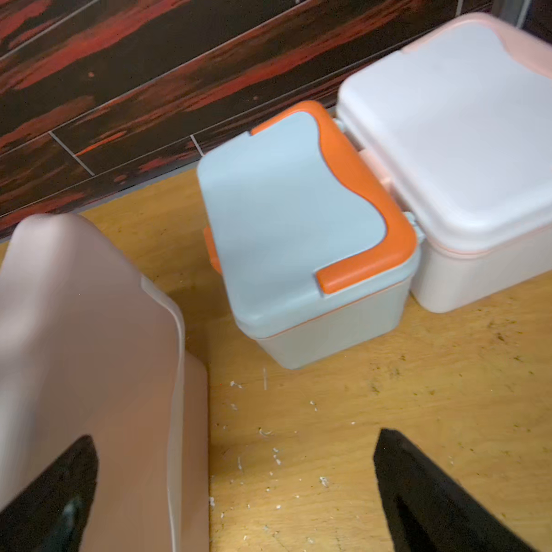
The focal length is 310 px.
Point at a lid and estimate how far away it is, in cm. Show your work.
Location: (313, 234)
Opposite edges: (216, 249), (376, 181)
Apparent size = √((376 - 216)² + (249 - 181)²) = 174 px
Actual size ≈ 14.2 cm
Depth = focal length · actual size / apparent size = 310 · 14.2 / 174 = 25.3 cm
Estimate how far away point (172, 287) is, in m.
0.486
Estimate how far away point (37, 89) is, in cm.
49.7
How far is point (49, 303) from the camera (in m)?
0.167
